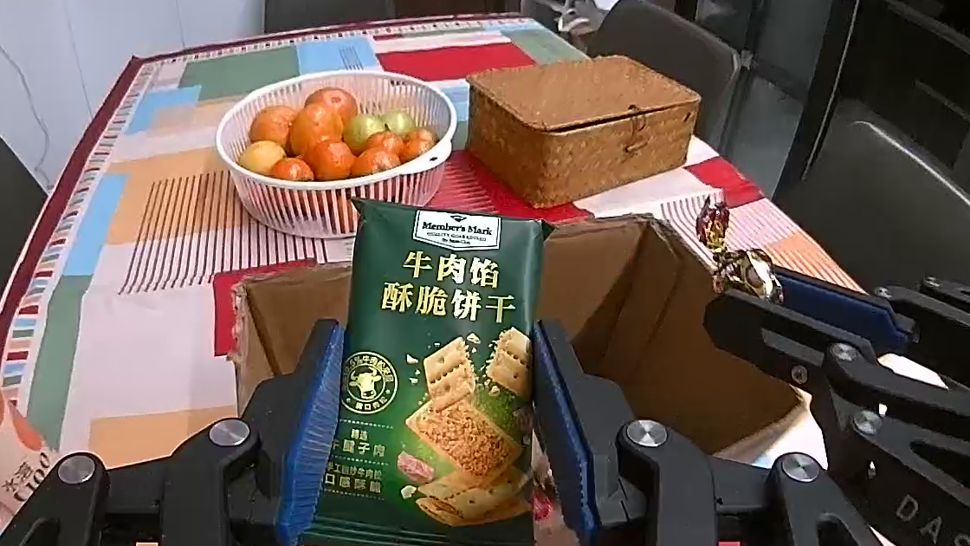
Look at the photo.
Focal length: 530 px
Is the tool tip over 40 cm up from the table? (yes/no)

No.

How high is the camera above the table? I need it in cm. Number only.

32.8

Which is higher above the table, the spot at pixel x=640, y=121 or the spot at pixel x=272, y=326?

spot at pixel x=272, y=326

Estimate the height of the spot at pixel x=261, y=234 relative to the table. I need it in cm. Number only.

0.0

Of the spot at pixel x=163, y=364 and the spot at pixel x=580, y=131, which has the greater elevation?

spot at pixel x=580, y=131

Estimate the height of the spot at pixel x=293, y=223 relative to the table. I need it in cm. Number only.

1.8

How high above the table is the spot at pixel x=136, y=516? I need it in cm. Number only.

25.3

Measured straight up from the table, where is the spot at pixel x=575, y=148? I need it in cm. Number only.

6.9

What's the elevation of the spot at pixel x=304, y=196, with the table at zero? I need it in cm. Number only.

5.7

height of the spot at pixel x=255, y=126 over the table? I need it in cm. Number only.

5.3

